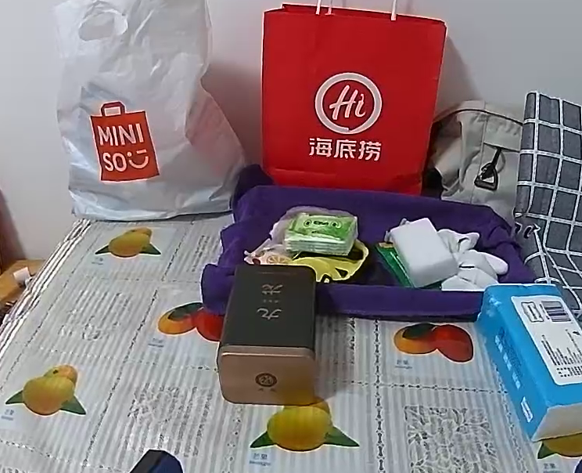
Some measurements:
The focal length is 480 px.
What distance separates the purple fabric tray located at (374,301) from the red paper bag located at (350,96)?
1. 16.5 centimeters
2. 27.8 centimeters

2.

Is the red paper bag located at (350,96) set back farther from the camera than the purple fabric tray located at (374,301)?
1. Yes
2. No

1.

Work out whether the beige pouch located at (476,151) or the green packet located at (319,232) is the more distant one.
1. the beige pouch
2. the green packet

1.

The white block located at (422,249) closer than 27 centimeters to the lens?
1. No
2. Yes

1.

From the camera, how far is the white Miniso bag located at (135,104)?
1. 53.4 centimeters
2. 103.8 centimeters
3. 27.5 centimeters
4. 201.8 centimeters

1.

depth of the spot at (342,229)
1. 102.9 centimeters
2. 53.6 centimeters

2.

